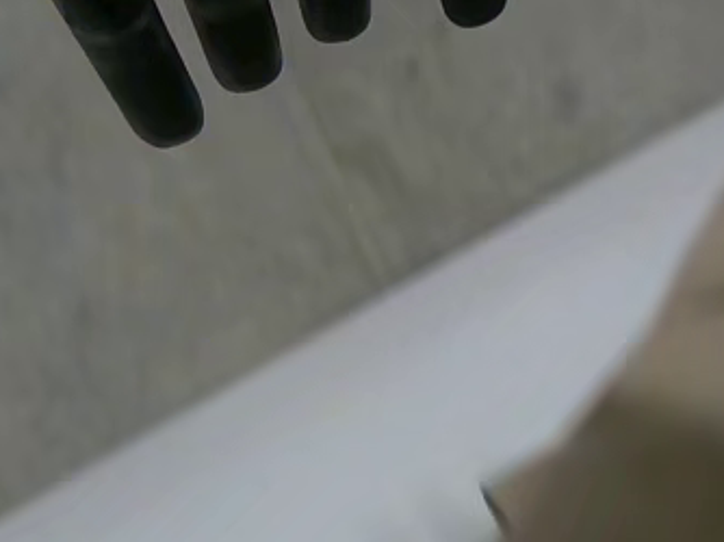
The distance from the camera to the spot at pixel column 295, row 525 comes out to 47.2 cm.
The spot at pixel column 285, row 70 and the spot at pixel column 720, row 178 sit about 34.1 cm from each other.
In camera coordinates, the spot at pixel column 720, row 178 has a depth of 62.2 cm.
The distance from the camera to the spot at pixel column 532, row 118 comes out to 71.2 cm.
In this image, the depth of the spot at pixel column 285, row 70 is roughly 66.4 cm.
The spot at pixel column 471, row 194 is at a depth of 70.9 cm.
